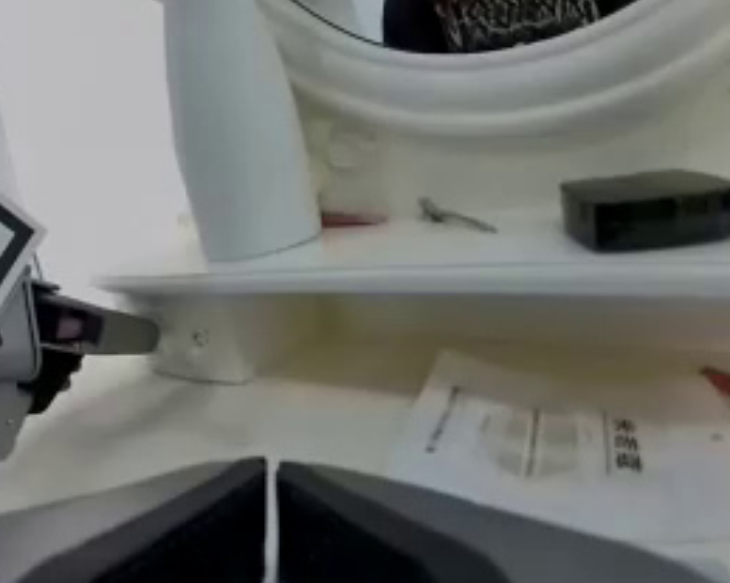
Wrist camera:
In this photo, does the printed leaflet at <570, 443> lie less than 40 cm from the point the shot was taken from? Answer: Yes
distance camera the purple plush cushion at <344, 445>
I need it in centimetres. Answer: Not in this picture
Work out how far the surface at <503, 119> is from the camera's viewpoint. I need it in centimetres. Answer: 23.3
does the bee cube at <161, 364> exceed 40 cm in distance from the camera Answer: No bee cube in view
